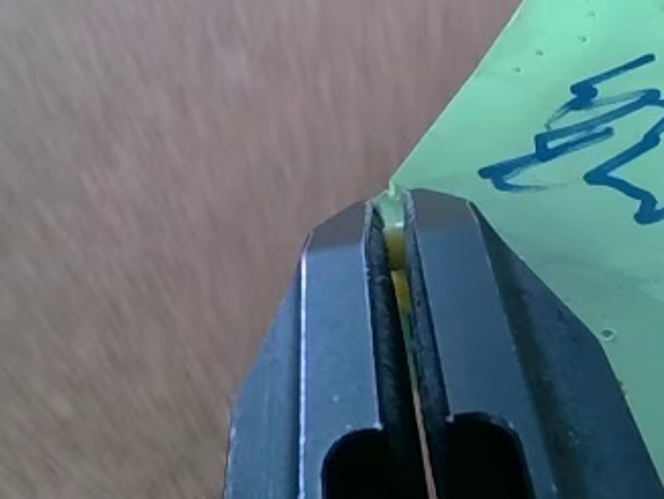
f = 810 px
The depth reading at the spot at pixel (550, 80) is 5 inches.
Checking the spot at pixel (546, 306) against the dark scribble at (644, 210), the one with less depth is the spot at pixel (546, 306).
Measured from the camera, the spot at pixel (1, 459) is 6 inches away.
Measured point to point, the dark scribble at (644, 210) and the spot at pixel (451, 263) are 2 inches apart.
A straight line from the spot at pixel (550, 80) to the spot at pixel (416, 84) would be 2 inches long.
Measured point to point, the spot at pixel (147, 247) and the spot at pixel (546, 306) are 5 inches apart.
